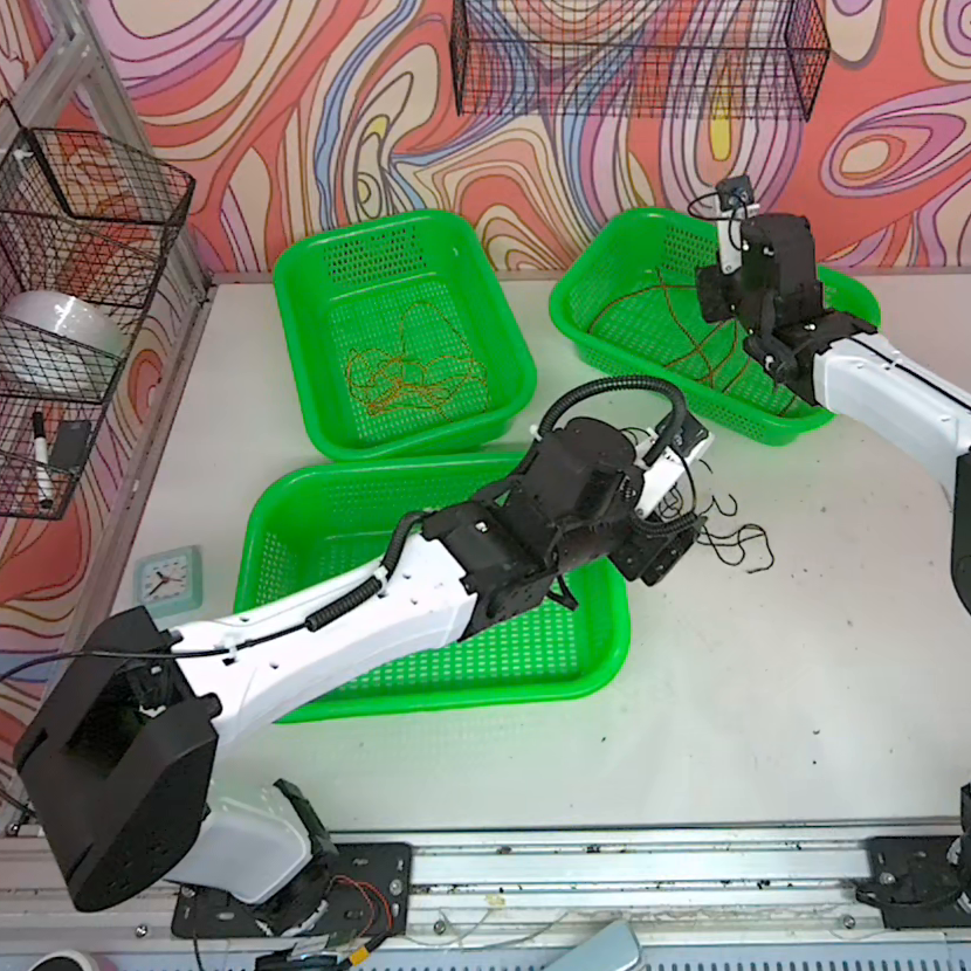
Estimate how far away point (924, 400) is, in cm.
62.1
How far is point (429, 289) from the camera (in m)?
1.22
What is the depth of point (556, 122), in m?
1.11
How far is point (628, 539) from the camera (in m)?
0.71
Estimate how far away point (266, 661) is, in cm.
46.0
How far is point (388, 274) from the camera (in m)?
1.21
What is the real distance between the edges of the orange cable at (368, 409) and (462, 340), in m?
0.16
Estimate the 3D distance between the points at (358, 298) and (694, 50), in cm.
55.4
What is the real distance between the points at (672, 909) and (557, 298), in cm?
66.5
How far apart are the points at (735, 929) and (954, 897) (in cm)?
19.1
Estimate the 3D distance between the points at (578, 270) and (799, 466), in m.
0.38
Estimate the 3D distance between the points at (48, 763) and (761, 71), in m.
0.97
